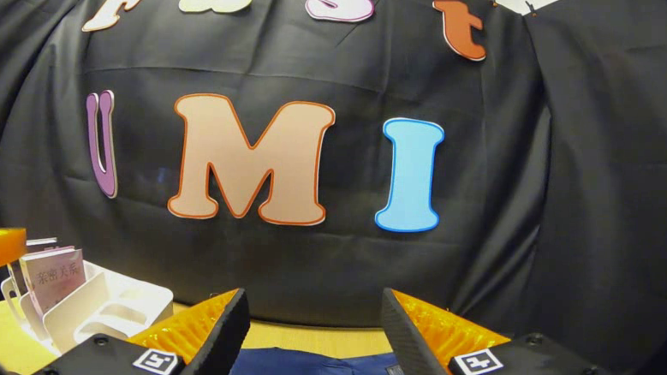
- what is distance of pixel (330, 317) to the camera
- 24.8 in
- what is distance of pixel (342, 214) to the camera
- 24.1 in
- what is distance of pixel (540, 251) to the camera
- 24.9 in
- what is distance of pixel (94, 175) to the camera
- 19.8 in
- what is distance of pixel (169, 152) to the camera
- 21.7 in
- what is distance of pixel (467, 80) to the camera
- 27.2 in
